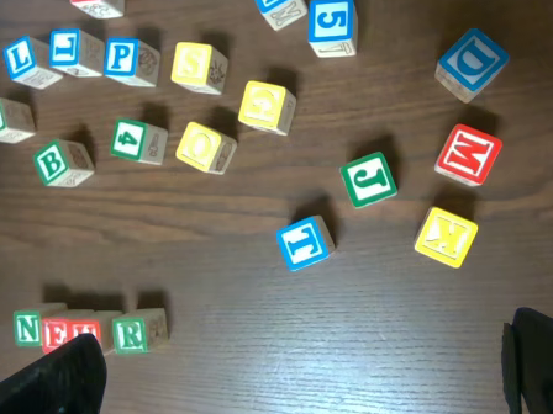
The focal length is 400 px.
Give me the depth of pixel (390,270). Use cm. About 28.6 cm
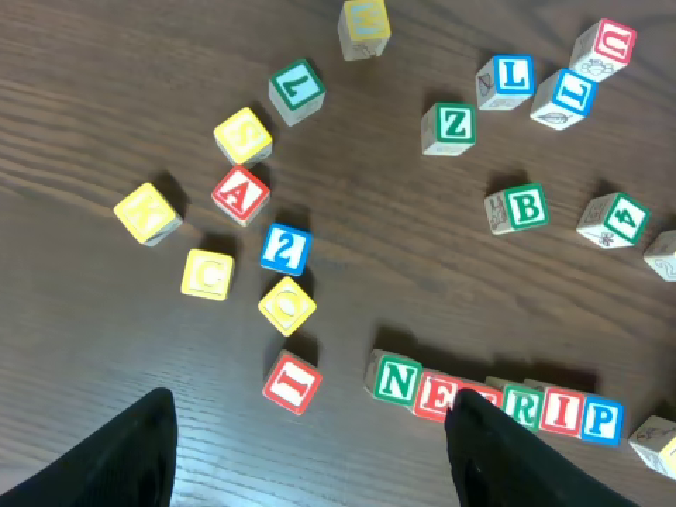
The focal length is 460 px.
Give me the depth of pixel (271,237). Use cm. About 30.7 cm
